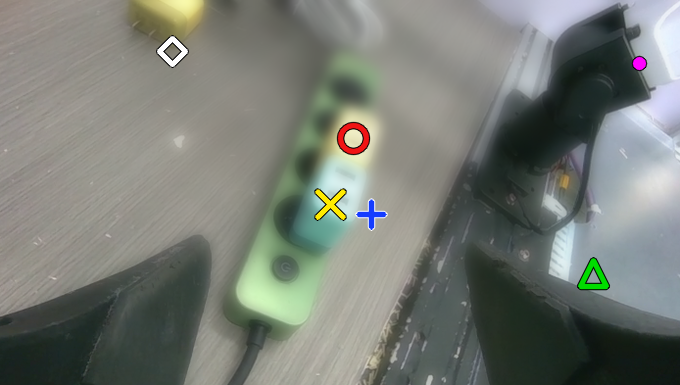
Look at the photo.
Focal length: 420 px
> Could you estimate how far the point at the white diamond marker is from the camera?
Roughly 0.335 m from the viewpoint.
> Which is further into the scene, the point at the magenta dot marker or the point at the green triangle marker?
The point at the green triangle marker is deeper.
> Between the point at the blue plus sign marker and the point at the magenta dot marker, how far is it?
I'd say 0.237 m.
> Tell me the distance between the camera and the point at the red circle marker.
0.257 m or so.
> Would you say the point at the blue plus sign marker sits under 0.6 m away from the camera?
Yes.
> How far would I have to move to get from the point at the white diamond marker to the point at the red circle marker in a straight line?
Looks like 0.179 m.
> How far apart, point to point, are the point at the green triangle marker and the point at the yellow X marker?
It's about 0.314 m.
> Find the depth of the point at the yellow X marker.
It's roughly 0.223 m from the lens.
